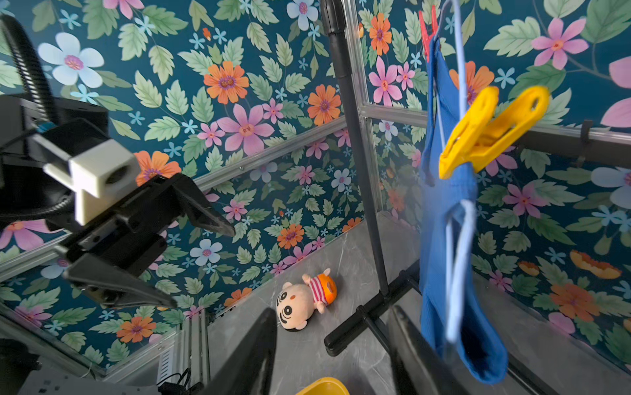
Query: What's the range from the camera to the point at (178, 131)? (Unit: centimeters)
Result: 54.1 centimeters.
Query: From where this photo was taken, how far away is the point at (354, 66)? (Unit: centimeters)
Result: 66.5 centimeters.
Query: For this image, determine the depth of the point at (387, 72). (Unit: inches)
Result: 23.6 inches.
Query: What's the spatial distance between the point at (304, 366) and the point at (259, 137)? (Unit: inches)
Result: 22.4 inches.
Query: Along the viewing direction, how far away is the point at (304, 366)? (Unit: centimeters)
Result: 53.4 centimeters.
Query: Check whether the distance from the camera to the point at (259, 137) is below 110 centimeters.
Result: Yes.
